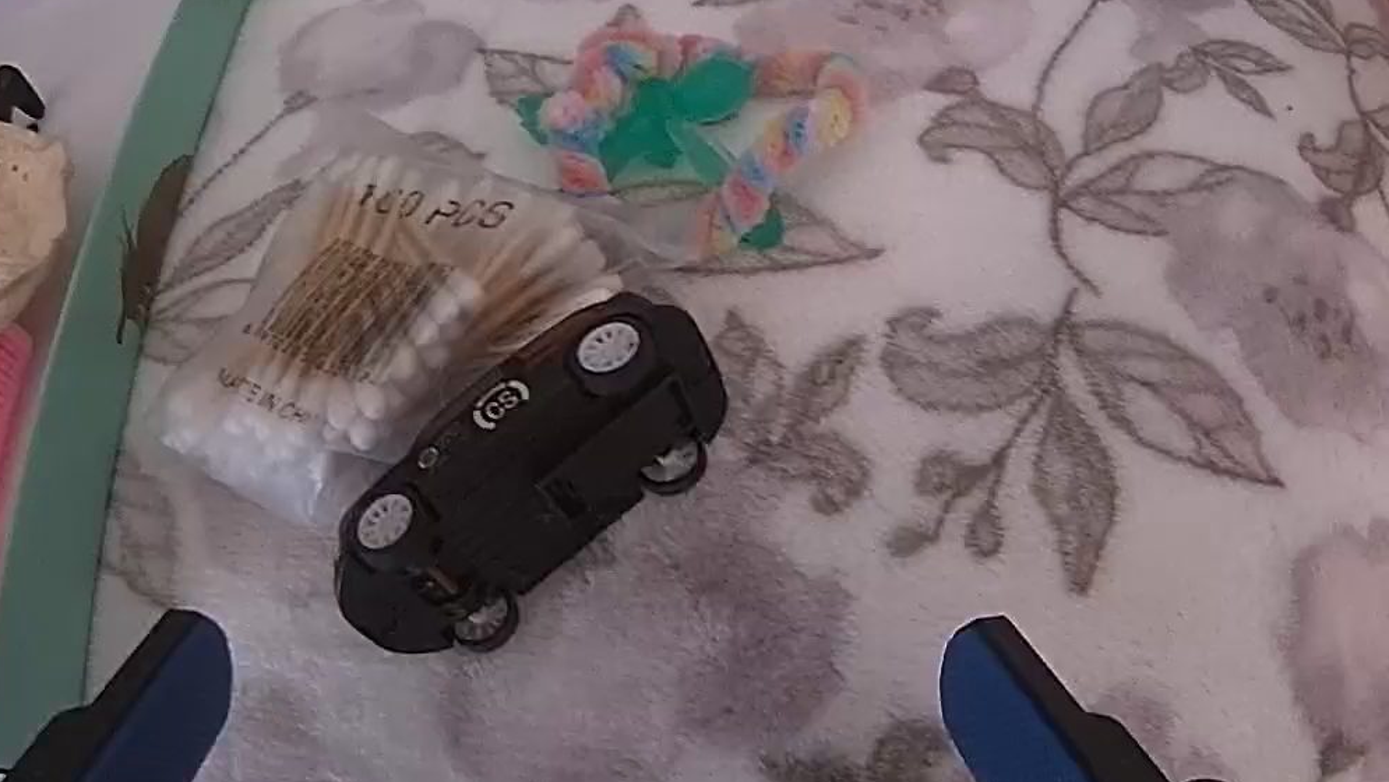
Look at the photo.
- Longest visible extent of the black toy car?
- Approximately 75mm.
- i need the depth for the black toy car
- Approximately 136mm.
